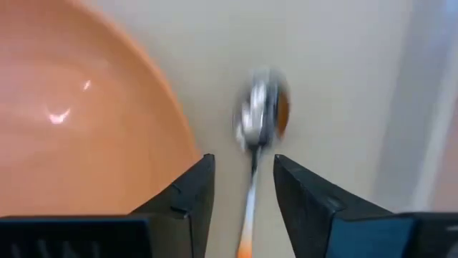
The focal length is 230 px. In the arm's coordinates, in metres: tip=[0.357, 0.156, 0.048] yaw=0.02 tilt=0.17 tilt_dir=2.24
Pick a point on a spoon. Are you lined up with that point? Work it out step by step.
Spoon: pixel (261, 115)
Going straight down, the gripper lands at: (251, 135)
Offset right in the picture ≈ 0.007 m
Offset up in the picture ≈ 0.015 m
Picture right, in the arm's axes = (cos(yaw), sin(yaw)) = (cos(0.02), sin(0.02)) = (1.000, 0.020)
Picture up, in the arm's axes = (-sin(yaw), cos(yaw)) = (-0.020, 1.000)
Move = offset right × picture right + offset up × picture up = 0.007 × (1.000, 0.020) + 0.015 × (-0.020, 1.000) = (0.007, 0.015) m
New position = tip + move = (0.357, 0.156) + (0.007, 0.015) = (0.364, 0.171) m
Length of the move = √(0.007² + 0.015²) = 0.017 m
Lined up (within 0.02 m)? 0.017 < 0.02, so yes
